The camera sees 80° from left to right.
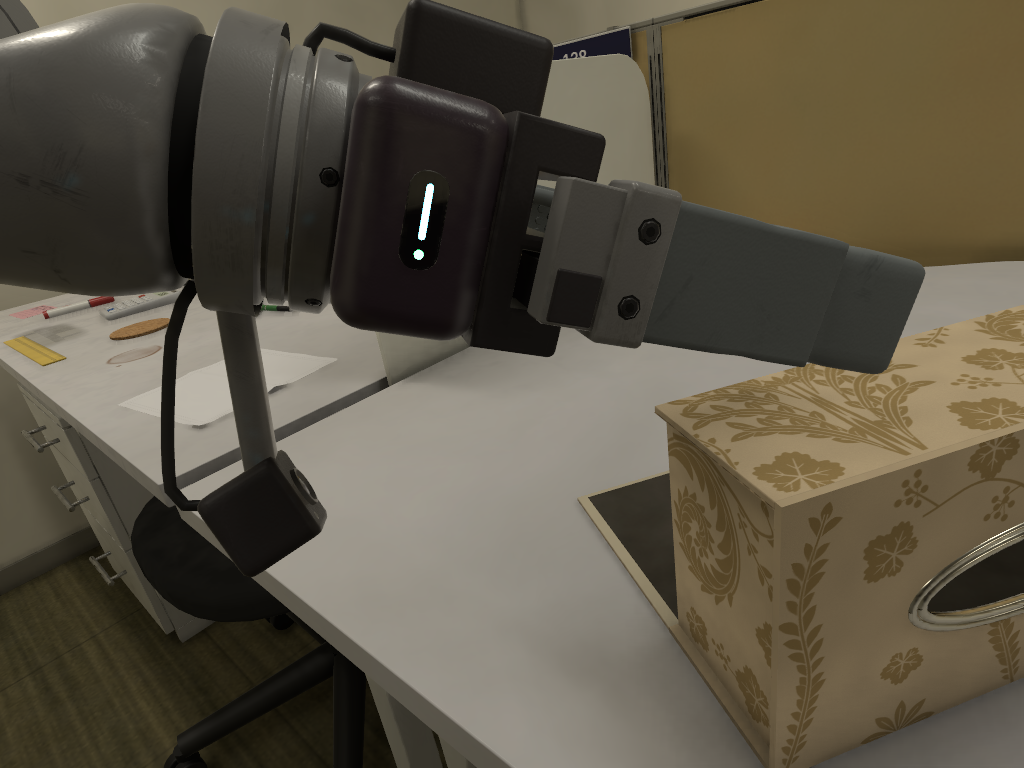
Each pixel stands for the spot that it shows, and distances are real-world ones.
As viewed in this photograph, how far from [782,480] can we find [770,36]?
84.9cm

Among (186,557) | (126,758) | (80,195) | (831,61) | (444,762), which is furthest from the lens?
(126,758)

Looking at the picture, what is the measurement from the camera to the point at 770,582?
0.687 feet

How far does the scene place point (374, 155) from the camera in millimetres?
115

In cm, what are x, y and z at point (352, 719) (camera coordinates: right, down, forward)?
(-26.9, 56.5, 103.4)

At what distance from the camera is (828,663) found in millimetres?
216

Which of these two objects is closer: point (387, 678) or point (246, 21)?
point (246, 21)

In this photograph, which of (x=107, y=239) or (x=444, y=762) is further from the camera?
(x=444, y=762)

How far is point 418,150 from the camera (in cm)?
11.6

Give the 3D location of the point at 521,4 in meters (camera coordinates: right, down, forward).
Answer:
(0.042, -1.697, 2.743)

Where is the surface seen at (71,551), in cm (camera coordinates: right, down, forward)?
(-130.6, 49.6, 181.8)

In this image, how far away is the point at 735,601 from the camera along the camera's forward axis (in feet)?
0.781

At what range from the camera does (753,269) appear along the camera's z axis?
0.129 metres

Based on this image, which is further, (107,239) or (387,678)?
(387,678)

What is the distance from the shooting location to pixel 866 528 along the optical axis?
0.196 meters

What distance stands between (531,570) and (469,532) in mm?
59

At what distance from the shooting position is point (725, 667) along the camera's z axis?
26.2cm

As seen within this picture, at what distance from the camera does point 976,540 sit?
21.4 centimetres

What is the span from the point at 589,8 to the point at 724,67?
198.7 centimetres

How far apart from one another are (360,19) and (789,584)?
2523 mm

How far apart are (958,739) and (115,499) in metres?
1.442

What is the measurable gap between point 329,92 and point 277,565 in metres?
0.348

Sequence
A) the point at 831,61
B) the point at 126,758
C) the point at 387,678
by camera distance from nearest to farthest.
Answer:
1. the point at 387,678
2. the point at 831,61
3. the point at 126,758
